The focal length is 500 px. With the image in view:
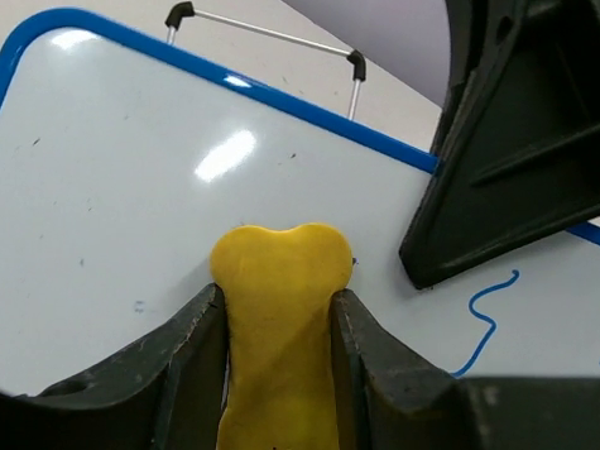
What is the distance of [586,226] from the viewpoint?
16.4 centimetres

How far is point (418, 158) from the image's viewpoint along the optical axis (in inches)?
6.26

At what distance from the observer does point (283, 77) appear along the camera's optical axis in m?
0.560

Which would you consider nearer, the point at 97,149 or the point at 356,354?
the point at 356,354

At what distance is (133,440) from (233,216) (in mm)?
91

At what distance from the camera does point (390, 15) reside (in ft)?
2.235

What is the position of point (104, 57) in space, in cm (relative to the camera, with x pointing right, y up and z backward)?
(-5.8, 4.9, -14.7)

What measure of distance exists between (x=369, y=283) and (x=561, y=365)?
0.241 ft

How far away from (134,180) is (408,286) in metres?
0.091

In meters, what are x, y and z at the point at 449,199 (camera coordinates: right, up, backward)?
(0.045, 0.008, -0.151)

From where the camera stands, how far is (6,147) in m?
0.143

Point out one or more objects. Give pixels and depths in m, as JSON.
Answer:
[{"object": "eraser", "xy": [282, 339], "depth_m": 0.135}]

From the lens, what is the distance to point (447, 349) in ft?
0.529

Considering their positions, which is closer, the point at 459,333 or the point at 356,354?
the point at 356,354

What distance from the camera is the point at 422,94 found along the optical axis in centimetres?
69.1

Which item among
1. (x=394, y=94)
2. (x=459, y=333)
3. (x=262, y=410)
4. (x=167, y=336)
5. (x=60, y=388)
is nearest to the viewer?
(x=60, y=388)

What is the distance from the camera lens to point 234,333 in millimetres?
135

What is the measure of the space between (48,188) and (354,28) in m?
0.657
